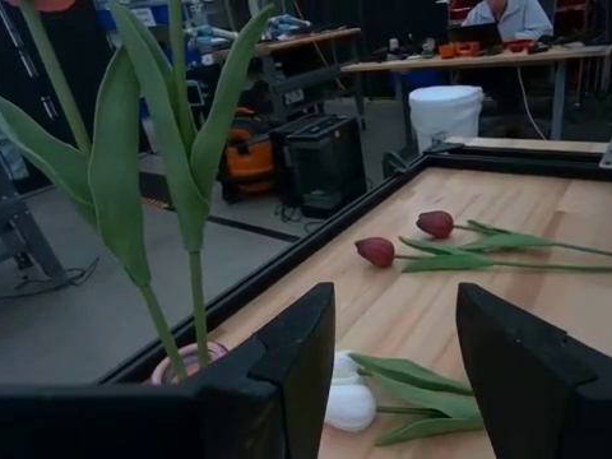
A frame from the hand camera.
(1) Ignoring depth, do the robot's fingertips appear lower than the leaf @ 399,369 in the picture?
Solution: No
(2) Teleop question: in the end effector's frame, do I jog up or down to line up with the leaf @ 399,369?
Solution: down
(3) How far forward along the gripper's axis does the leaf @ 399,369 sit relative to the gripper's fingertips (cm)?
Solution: 17.6
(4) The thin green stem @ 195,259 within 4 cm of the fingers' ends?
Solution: No
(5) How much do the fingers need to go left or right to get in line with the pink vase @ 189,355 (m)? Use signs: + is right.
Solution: -0.091
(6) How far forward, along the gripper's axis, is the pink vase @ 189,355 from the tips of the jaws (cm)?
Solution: 6.3
